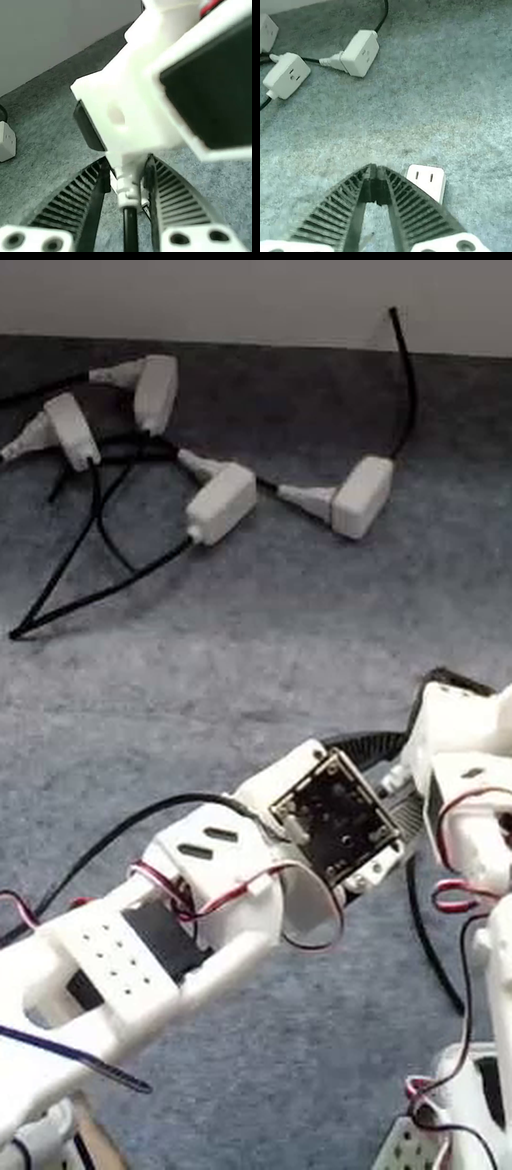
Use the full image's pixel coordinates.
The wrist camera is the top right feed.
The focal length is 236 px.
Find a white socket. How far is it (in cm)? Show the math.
Location: (425, 180)
Opposite edges: (412, 164), (444, 188)
Apparent size = √((444 − 412)² + (188 − 164)²) = 40 px
True size ≈ 3.4 cm
Distance from the camera = focal length × true size / apparent size = 236 × 3.4 / 40 = 20.1 cm
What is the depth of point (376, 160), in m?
0.239
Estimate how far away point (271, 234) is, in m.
0.227
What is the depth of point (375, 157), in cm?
24.1
